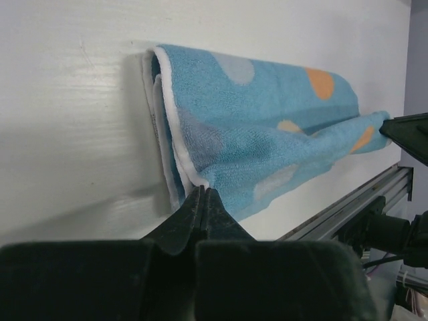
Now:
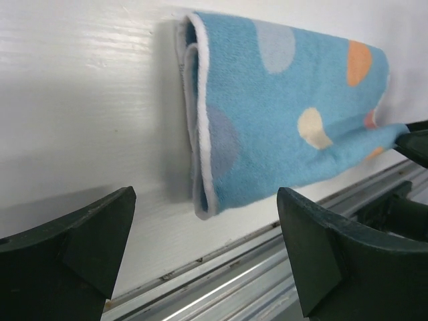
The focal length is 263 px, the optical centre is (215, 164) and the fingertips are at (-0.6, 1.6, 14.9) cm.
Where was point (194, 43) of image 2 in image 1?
[159, 74]
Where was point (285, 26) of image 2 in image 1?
[244, 58]
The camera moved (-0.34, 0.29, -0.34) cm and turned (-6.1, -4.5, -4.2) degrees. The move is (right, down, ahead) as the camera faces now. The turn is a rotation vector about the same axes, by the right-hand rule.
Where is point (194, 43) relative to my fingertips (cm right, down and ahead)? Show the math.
In image 1: (159, 74)
Lens distortion: small
Without the rotation = (159, 74) rotated by (6.1, 4.5, 4.2) degrees = (186, 40)
Parallax in x = 186 - 194 = -8 px, too small to triangulate
Depth ≈ 15.4 cm
Right of the camera = (x - centre x) * depth / focal length = (194 - 215) * 15.4 / 263 = -1.2 cm
Down from the camera = (y - centre y) * depth / focal length = (43 - 164) * 15.4 / 263 = -7.1 cm
From the fingertips = (right, down, depth) - fingertips = (-1.2, -7.1, 15.4) - (-0.6, 1.6, 14.9) = (-0.6, -8.7, 0.5) cm
Between the fingers? no
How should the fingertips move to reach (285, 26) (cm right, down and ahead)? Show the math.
In image 1: (244, 58)
Lens distortion: small
Without the rotation = (244, 58) rotated by (6.1, 4.5, 4.2) degrees = (276, 26)
Parallax in x = 276 - 285 = -9 px, too small to triangulate
Depth ≈ 19.4 cm
Right of the camera = (x - centre x) * depth / focal length = (285 - 215) * 19.4 / 263 = 5.2 cm
Down from the camera = (y - centre y) * depth / focal length = (26 - 164) * 19.4 / 263 = -10.2 cm
From the fingertips = (right, down, depth) - fingertips = (5.2, -10.2, 19.4) - (-0.6, 1.6, 14.9) = (5.8, -11.8, 4.5) cm
Between the fingers? no
